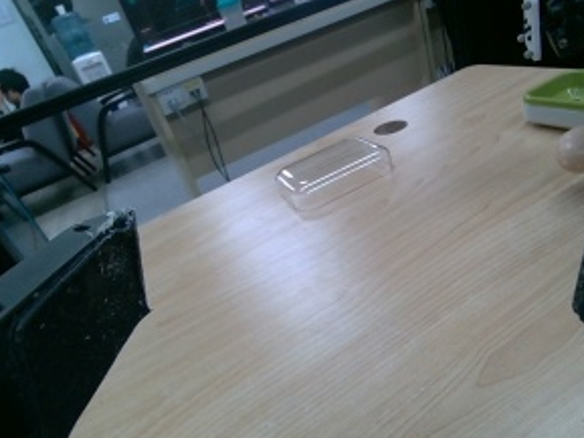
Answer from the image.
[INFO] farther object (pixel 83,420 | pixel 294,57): pixel 294,57
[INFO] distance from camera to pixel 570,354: 9.9 in
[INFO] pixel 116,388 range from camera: 14.3 in
